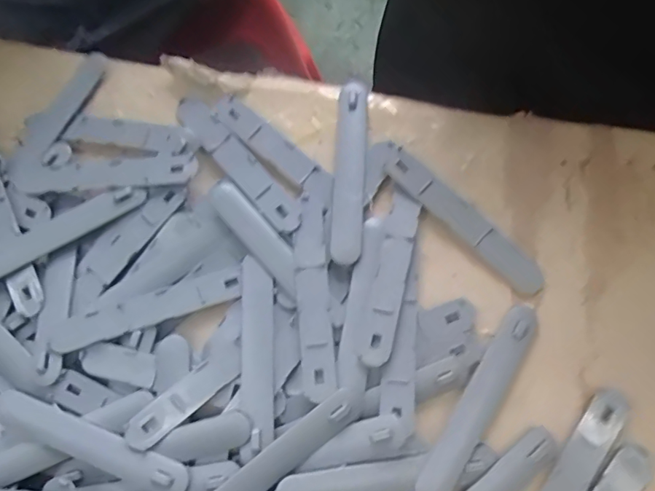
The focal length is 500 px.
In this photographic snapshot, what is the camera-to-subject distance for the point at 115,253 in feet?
0.80

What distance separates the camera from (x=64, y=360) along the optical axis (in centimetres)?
22.8

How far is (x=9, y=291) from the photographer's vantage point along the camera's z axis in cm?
24.1

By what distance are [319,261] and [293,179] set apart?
1.75 inches

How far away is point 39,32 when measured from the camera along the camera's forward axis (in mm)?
462

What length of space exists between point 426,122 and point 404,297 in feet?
0.30

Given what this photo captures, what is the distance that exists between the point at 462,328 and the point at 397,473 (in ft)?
0.23

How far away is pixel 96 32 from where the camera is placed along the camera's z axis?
0.49 metres

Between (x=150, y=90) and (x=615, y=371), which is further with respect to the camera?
(x=150, y=90)

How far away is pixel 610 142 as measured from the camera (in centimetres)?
23.9

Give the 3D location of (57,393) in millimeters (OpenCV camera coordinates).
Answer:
(-123, 67, 228)

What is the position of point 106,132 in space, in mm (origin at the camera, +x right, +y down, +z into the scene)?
(-116, -59, 263)

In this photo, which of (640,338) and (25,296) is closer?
(640,338)

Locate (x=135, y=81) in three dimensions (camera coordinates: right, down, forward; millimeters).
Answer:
(-103, -88, 267)

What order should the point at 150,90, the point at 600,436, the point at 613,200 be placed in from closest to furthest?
1. the point at 600,436
2. the point at 613,200
3. the point at 150,90

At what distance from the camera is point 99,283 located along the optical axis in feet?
0.79

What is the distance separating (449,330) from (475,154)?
87mm

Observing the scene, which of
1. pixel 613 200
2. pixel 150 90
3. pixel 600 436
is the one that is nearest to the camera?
pixel 600 436

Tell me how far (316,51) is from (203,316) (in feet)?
3.17

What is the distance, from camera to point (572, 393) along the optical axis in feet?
0.72

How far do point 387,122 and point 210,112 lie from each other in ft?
0.30

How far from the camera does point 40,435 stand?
0.742 ft

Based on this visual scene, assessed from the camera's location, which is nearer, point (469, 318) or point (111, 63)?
point (469, 318)
